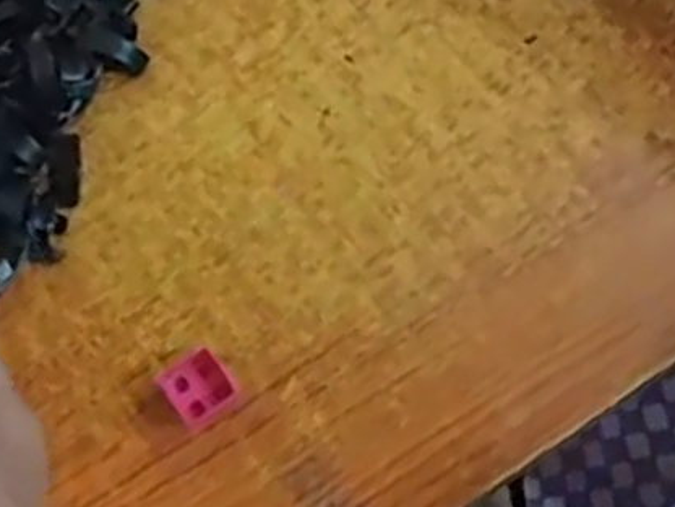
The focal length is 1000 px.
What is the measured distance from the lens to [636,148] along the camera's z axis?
1.262ft

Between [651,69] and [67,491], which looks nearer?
[67,491]

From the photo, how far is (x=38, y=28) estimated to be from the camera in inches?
14.80

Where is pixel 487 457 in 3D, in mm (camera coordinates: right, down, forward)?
(51, 70, 358)

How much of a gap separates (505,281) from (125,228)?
0.14 metres

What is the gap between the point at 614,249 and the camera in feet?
1.23

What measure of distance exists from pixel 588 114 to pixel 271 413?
0.16 meters

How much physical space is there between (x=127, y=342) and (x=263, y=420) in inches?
2.21

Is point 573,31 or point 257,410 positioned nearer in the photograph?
point 257,410

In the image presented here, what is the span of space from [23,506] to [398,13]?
227 millimetres

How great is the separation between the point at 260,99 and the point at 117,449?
0.14 metres

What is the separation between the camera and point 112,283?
14.30 inches

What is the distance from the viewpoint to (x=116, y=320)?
14.20 inches

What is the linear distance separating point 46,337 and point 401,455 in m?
0.13

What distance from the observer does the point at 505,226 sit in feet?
1.24

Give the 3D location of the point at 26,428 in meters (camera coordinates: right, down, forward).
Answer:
(-0.095, 0.053, 0.306)

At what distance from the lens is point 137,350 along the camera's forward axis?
359mm

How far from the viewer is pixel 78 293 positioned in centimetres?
36.2

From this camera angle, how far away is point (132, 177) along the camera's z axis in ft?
1.22

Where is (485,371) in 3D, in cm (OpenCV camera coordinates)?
(5.2, 4.1, 36.5)
